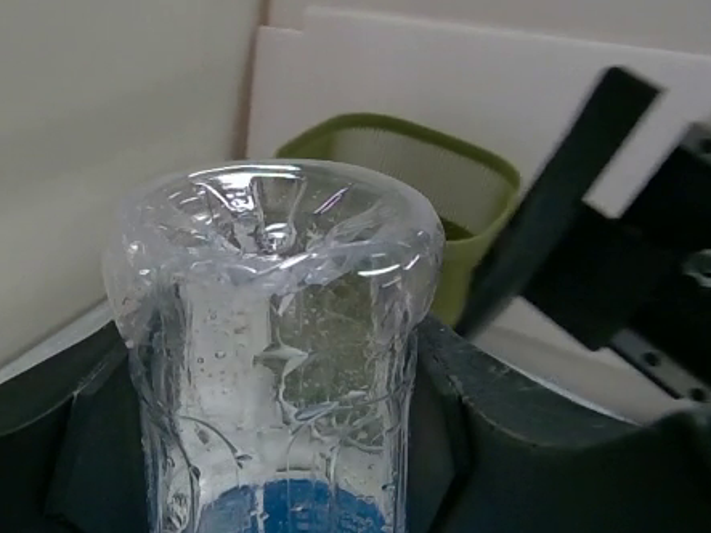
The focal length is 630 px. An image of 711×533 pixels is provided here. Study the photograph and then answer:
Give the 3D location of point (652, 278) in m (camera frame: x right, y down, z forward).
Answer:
(0.113, 0.004, 0.248)

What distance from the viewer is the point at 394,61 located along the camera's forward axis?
0.874 meters

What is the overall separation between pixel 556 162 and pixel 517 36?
2.134 ft

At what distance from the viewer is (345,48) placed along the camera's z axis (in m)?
0.893

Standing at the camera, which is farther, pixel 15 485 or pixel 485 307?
pixel 485 307

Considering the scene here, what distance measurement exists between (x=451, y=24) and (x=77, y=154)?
20.18 inches

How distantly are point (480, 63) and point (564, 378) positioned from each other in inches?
17.42

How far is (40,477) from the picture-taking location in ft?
0.242

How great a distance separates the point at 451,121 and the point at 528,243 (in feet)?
2.221

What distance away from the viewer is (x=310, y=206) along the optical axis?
15.5 centimetres

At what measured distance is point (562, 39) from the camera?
2.618ft

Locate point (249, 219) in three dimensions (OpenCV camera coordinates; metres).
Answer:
(-0.026, -0.012, 0.154)

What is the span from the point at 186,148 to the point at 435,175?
1.237 ft

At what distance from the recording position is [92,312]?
84.1 cm

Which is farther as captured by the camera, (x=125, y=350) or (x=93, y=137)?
(x=93, y=137)

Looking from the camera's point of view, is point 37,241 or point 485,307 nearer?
point 485,307

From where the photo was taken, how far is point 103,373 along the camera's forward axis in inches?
3.76

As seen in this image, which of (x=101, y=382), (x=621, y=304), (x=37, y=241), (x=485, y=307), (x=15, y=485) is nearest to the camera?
(x=15, y=485)

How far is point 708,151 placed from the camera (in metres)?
0.235

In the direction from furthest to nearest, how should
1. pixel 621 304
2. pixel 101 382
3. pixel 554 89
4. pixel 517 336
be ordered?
pixel 517 336 → pixel 554 89 → pixel 621 304 → pixel 101 382

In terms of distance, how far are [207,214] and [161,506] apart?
67mm

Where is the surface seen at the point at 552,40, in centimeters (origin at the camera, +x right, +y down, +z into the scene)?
(25.0, -28.7, 80.1)

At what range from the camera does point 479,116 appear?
0.856m
